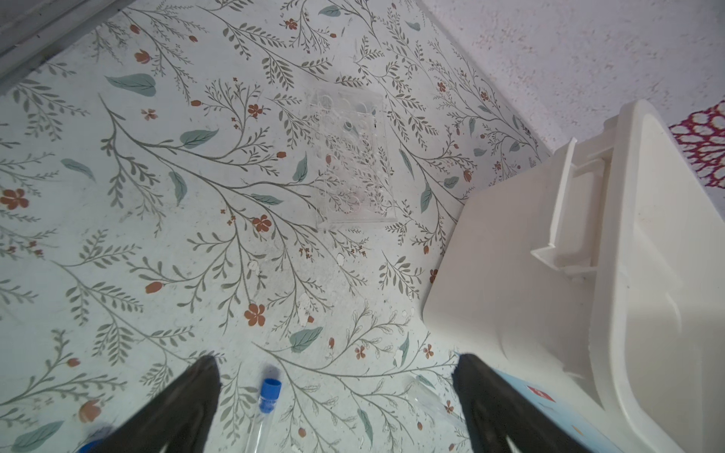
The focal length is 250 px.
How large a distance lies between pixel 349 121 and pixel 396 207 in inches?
4.29

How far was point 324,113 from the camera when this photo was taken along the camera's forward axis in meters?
0.282

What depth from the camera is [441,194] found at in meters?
0.334

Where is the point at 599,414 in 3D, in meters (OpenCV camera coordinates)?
(0.156, 0.107, 0.152)

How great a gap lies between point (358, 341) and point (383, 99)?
0.270 meters

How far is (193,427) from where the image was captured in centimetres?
7.9

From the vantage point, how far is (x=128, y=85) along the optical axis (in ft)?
0.695

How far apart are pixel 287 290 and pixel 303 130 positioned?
155mm

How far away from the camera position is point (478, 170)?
1.227 ft

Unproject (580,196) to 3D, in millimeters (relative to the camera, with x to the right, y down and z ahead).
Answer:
(175, -19, 184)

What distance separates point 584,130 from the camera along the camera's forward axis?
17.77 inches

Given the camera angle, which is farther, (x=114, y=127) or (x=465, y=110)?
(x=465, y=110)

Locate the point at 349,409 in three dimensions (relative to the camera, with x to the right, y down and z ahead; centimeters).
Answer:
(0.8, 16.3, 23.9)

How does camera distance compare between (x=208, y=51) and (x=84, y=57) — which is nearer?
(x=84, y=57)

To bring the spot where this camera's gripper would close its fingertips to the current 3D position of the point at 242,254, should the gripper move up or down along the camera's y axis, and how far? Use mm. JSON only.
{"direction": "up", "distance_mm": 26}

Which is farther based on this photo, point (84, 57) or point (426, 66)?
point (426, 66)

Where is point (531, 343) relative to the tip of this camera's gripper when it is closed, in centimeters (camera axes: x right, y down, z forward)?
(12.8, 2.3, 7.4)

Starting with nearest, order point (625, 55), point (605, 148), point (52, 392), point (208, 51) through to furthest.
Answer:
point (52, 392) → point (605, 148) → point (208, 51) → point (625, 55)

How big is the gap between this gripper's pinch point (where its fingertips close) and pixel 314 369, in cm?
15.8

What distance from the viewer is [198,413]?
3.13 inches

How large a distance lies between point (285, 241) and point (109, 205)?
0.443 ft

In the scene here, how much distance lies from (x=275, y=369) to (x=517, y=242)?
9.19 inches

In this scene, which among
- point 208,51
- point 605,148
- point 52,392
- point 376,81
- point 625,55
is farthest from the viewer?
point 625,55

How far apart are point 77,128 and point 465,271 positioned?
0.353 m

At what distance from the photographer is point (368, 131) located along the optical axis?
303 millimetres

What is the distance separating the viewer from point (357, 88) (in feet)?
1.009

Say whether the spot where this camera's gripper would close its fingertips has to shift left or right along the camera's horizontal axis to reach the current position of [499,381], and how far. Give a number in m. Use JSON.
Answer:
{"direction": "right", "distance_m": 0.047}
